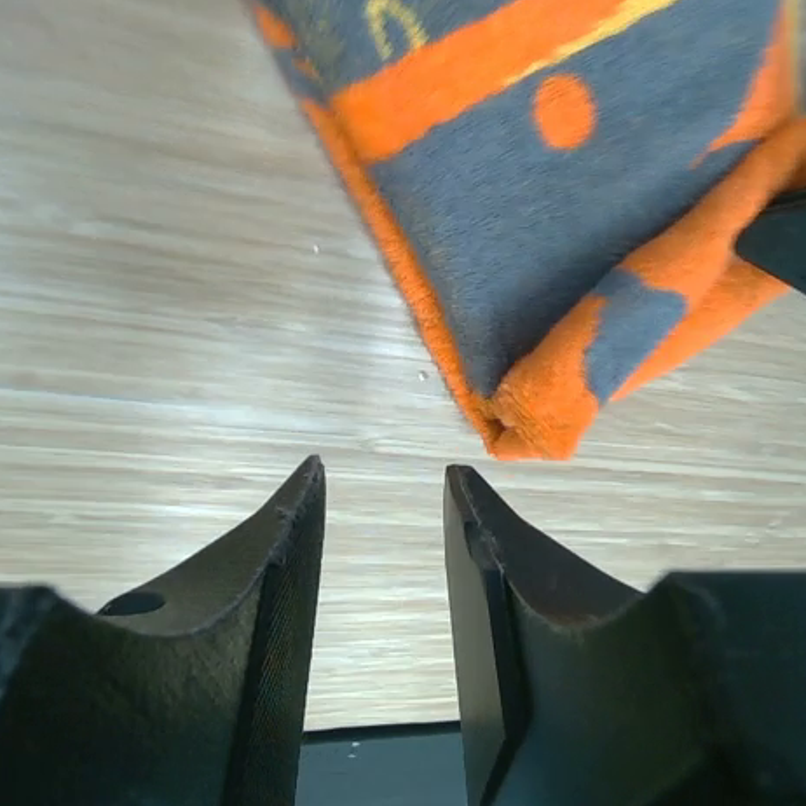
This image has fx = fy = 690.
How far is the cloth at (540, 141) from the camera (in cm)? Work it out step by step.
True size ≈ 14.3 cm
Opposite edges: (372, 230), (796, 7)
Apparent size = √((796 - 372)² + (230 - 7)²) = 479 px
Distance = focal length · true size / apparent size = 690 · 14.3 / 479 = 20.6 cm
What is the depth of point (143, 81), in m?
0.165
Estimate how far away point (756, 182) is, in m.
0.199
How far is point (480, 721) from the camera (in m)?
0.093
